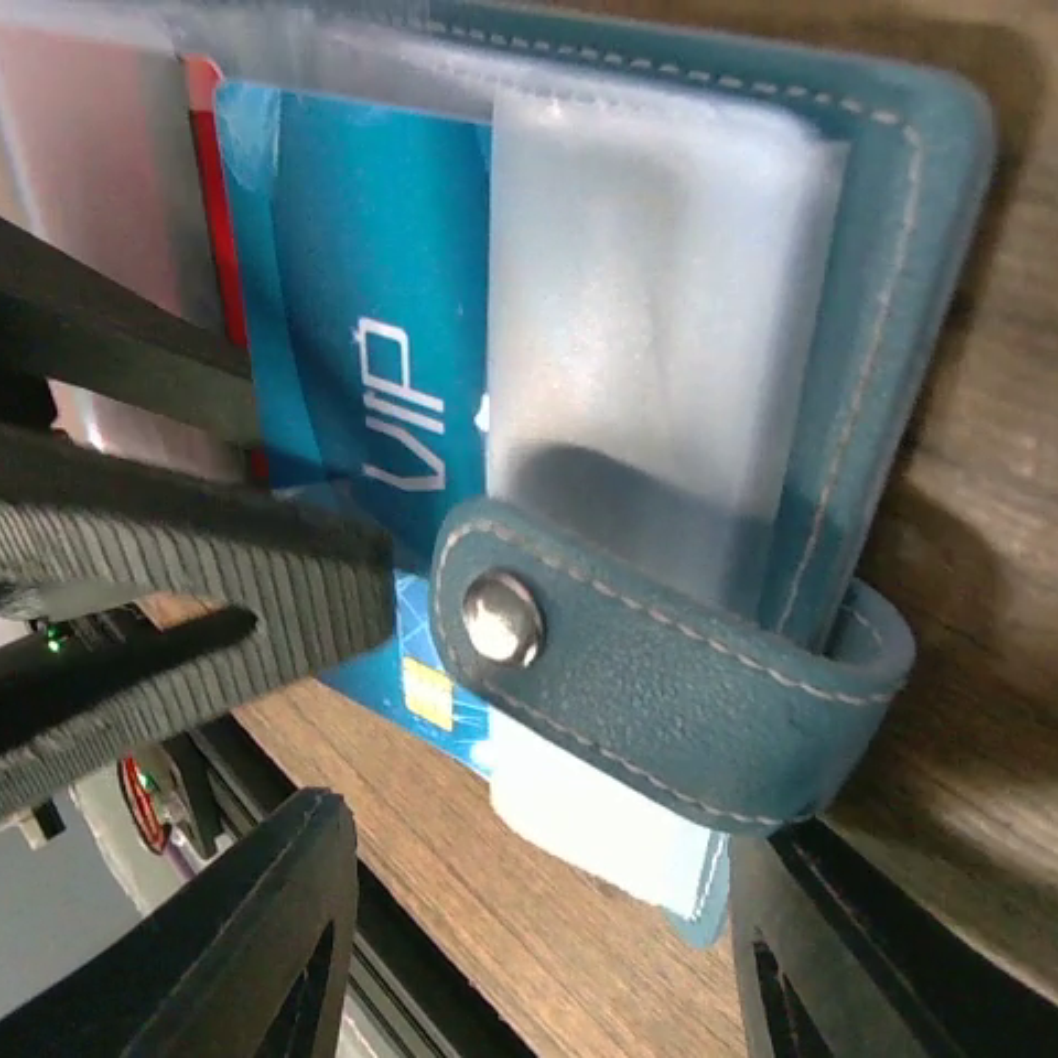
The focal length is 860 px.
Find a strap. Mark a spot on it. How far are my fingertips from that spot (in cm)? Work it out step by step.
Where the fingertips would meet: pixel (543, 839), depth ≈ 9.5 cm
Strap: pixel (737, 726), depth ≈ 7.3 cm
Forward = object depth - fingertip depth = 7.3 - 9.5 = -2.2 cm
Right of the fingertips ≈ 1.6 cm
Down from the fingertips ≈ -1.8 cm
Total distance = sqrt(forward^2 + right^2 + down^2) = sqrt((-2.2)^2 + 1.6^2 + (-1.8)^2) = 3.3 cm
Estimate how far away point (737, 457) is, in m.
0.071
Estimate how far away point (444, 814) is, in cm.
17.6
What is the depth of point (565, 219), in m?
0.072
